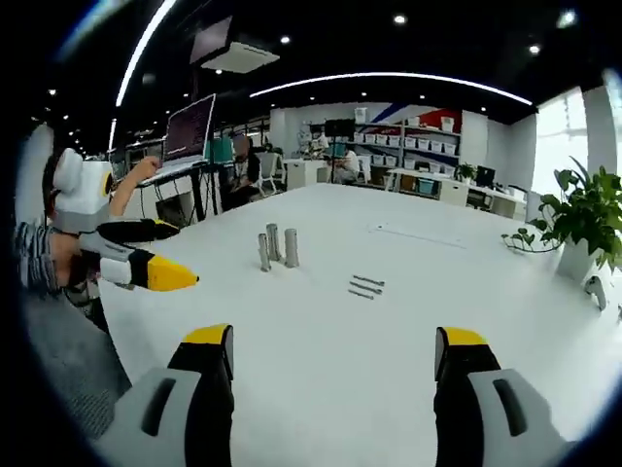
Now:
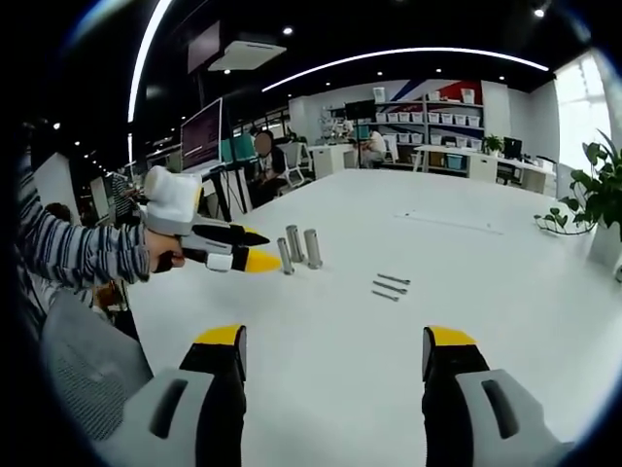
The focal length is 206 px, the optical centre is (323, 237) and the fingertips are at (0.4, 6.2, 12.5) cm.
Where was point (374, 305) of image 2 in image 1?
[351, 305]
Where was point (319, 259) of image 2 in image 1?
[296, 258]
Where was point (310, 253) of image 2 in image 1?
[288, 252]
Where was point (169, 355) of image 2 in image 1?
[141, 348]
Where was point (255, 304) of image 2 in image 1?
[234, 299]
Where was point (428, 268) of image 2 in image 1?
[401, 273]
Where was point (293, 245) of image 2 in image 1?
[271, 243]
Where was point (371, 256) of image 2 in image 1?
[346, 260]
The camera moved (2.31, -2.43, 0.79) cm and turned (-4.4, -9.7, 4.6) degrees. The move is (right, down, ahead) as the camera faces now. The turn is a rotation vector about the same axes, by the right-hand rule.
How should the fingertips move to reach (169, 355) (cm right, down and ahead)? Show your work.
Match in image 1: (141, 348)
Lens distortion: too large to triangulate
Depth ≈ 18.5 cm
Right of the camera ≈ -20.9 cm
Down from the camera ≈ 16.0 cm
Offset = (right, down, depth) - fingertips = (-20.9, 16.0, 18.5) - (0.4, 6.2, 12.5) = (-21.3, 9.8, 6.0) cm
Between the fingers? no
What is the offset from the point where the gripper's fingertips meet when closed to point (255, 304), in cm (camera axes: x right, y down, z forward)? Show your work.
Match in image 1: (234, 299)
Lens distortion: too large to triangulate
Depth ≈ 27.9 cm
Right of the camera ≈ -10.0 cm
Down from the camera ≈ 9.7 cm
Offset = (right, down, depth) - fingertips = (-10.0, 9.7, 27.9) - (0.4, 6.2, 12.5) = (-10.4, 3.5, 15.4) cm
Between the fingers? no
